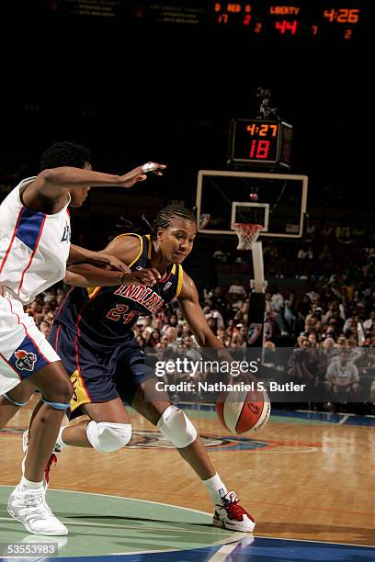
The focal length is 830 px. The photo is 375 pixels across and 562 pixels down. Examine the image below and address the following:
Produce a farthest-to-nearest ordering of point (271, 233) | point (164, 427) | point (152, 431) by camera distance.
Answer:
point (271, 233) → point (152, 431) → point (164, 427)

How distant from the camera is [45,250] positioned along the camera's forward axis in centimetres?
408

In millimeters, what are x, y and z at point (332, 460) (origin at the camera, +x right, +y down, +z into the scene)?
(1551, 1925, 8875)

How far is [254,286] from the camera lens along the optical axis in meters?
14.4

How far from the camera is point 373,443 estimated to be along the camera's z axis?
35.9 ft

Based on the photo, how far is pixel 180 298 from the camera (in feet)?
17.6

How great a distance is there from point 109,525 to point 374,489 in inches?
114

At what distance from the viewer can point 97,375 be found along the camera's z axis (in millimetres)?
5062

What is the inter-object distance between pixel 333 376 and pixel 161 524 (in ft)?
32.9

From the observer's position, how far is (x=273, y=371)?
1466cm

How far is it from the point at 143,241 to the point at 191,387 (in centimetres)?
997

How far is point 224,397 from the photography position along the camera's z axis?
5207 mm

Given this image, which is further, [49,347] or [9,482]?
[9,482]

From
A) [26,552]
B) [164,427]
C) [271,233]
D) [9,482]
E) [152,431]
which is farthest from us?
[271,233]

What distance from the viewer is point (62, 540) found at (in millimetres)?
4250

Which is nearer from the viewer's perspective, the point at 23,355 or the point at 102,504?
the point at 23,355

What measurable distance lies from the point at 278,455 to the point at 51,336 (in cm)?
445

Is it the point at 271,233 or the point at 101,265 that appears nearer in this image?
the point at 101,265

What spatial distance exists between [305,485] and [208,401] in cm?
844

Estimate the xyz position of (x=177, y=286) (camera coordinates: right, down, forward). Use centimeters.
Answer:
(-6, 4, 528)

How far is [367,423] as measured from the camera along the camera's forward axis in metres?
13.5

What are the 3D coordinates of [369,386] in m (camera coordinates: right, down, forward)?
(3.16, 1.83, 14.41)

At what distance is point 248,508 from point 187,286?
161 centimetres
